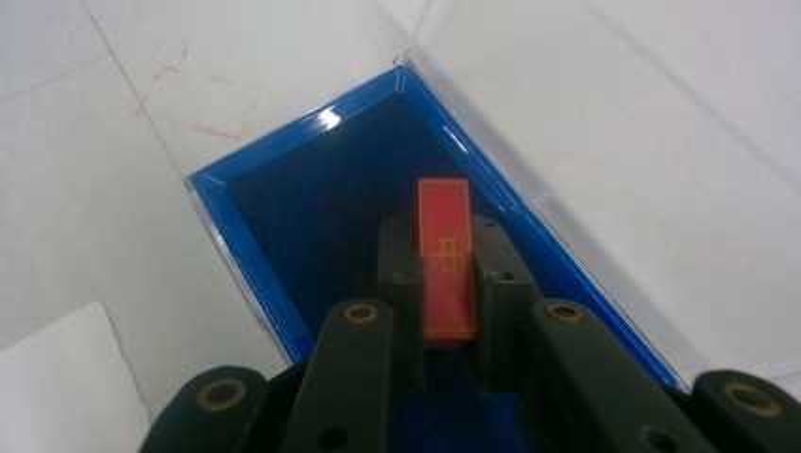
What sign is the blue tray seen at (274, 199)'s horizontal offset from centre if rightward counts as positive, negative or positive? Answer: negative
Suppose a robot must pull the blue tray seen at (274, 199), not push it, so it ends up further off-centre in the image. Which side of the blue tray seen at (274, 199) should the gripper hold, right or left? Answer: left
